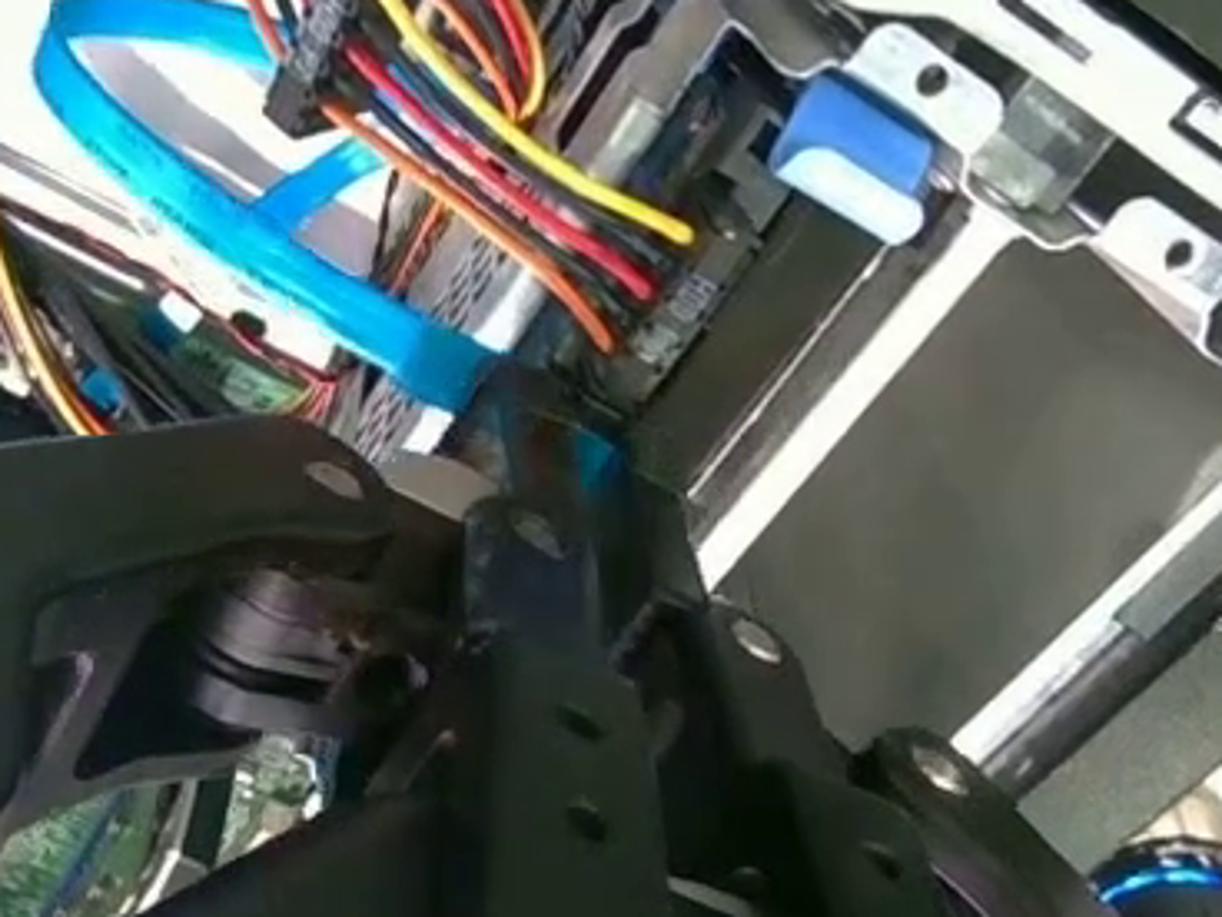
### How wide do my fingers need to spread to hold the blue latch at (855,147)? Answer in centimetres. Number only.
1.7

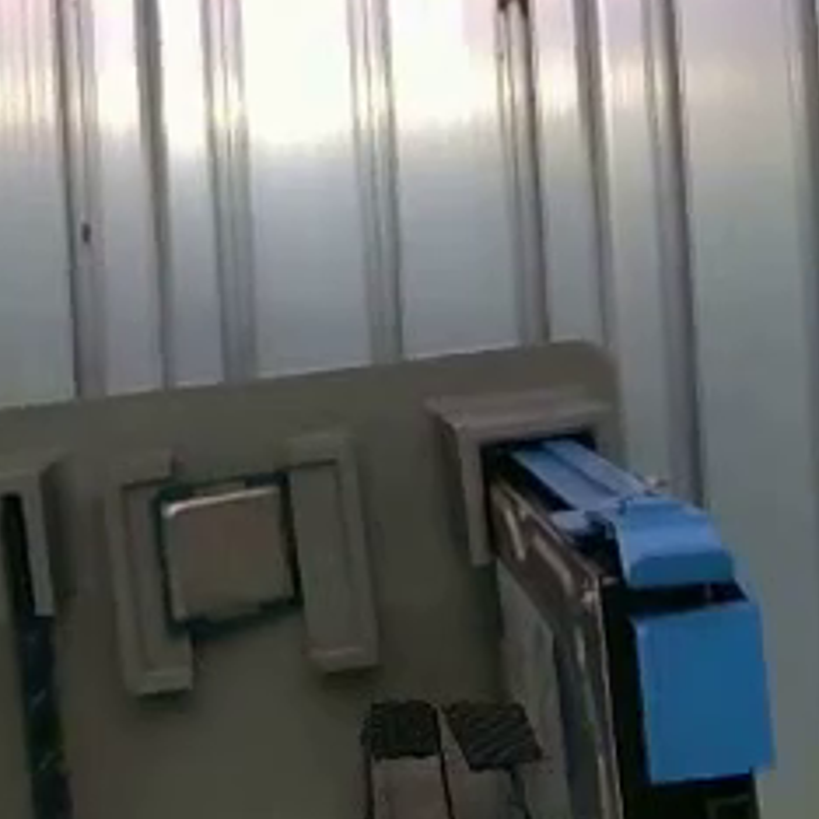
### How wide do my fingers need to spread to hold the small chip at (229,554)? Answer in centimetres. Number only.
3.2

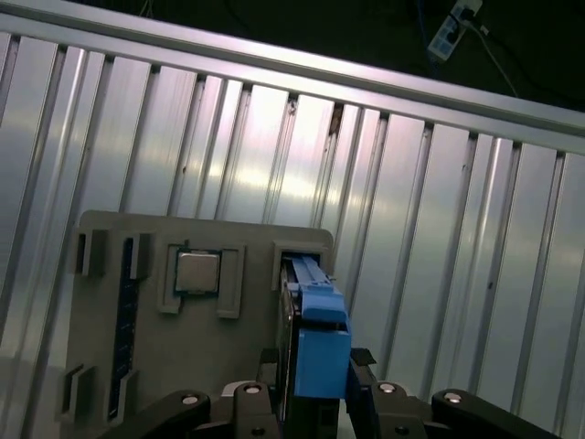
### How wide do my fingers need to spread to hold the small square silver chip at (196,271)? Answer in centimetres. Number only.
3.2

